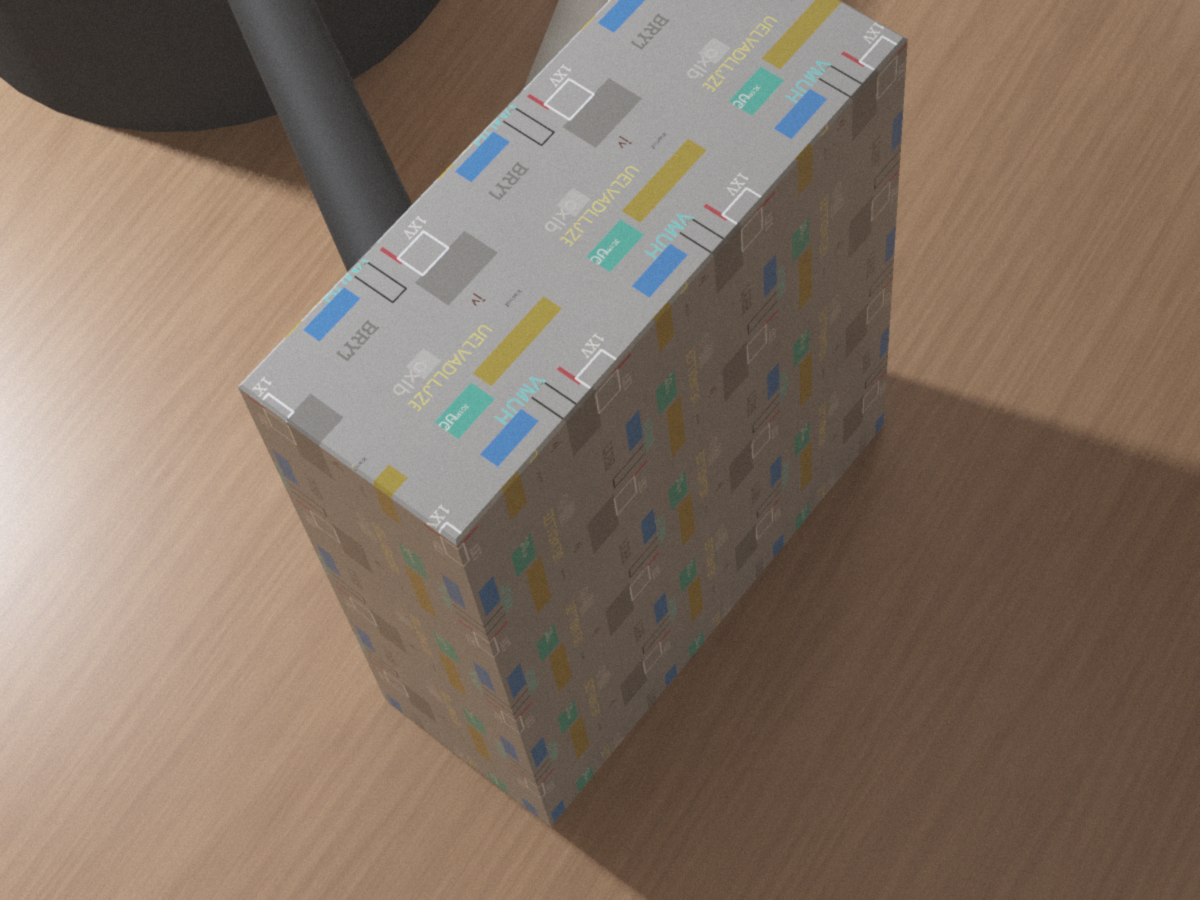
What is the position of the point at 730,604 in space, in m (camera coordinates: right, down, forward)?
(0.038, 0.045, 0.642)

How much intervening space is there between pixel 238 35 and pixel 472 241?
245 millimetres

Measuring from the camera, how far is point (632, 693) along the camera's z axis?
2.008 feet

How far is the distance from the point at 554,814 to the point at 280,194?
0.233 metres

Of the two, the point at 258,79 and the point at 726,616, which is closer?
the point at 726,616

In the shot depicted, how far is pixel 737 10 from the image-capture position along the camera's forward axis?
0.510m

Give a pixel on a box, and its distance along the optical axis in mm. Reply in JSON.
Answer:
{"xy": [600, 373], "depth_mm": 469}

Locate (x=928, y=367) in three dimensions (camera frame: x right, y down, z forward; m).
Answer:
(0.100, -0.025, 0.677)

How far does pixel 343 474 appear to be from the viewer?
18.59 inches

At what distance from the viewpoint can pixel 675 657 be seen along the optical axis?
627mm

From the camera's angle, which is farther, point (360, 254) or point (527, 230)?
point (360, 254)

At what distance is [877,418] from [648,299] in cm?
19.7

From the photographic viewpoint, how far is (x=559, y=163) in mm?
494

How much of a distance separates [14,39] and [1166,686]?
0.409 metres

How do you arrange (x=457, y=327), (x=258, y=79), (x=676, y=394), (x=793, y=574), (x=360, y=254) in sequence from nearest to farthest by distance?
(x=457, y=327) < (x=676, y=394) < (x=360, y=254) < (x=793, y=574) < (x=258, y=79)

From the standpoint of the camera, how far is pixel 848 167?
51.8cm

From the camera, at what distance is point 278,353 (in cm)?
47.8

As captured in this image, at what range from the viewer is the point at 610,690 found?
23.39 inches
